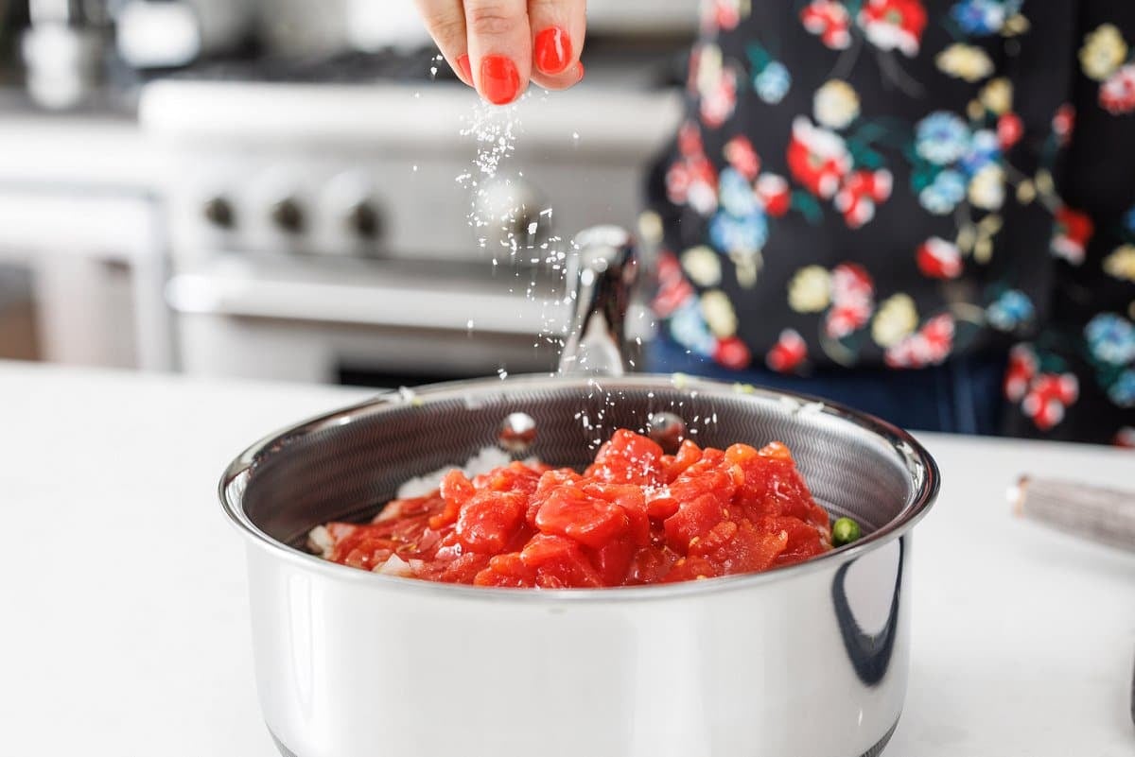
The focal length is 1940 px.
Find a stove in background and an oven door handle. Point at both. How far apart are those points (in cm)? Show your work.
Stove in background: pixel (385, 205), depth ≈ 226.5 cm
Oven door handle: pixel (359, 303), depth ≈ 225.3 cm
Gap in the image plane ≈ 11.9 cm
Depth gap = 226.5 - 225.3 = 1.2 cm
Straight-line distance = √(gap in the image plane² + depth gap²) = √(11.9² + 1.2²) = 12.0 cm
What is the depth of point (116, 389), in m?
1.658
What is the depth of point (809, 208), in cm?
173.0
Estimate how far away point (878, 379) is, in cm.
177.2
